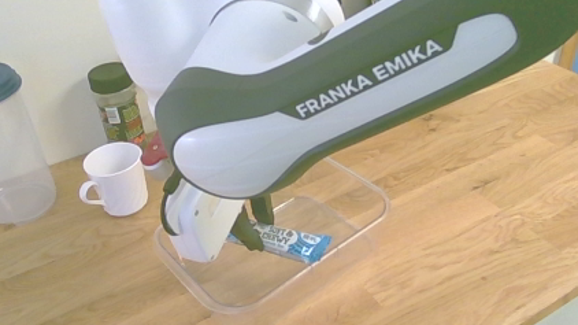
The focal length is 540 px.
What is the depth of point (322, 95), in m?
0.280
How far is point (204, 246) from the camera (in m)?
0.485
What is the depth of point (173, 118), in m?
0.321
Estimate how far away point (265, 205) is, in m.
0.605
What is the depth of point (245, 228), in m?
0.570
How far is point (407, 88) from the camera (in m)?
0.269
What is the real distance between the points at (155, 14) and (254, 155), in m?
0.134
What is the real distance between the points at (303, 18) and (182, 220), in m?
0.203
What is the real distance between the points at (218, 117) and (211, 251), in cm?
22.0
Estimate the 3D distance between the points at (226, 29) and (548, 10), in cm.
19.0
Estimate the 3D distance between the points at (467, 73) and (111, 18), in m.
0.251
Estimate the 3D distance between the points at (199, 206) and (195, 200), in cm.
0.8
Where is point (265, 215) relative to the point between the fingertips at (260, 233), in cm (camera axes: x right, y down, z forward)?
0.5, -2.2, -1.1
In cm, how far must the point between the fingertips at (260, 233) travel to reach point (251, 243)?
2.6
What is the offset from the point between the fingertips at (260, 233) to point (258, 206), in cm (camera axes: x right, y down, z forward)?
-0.3, -3.4, -2.2
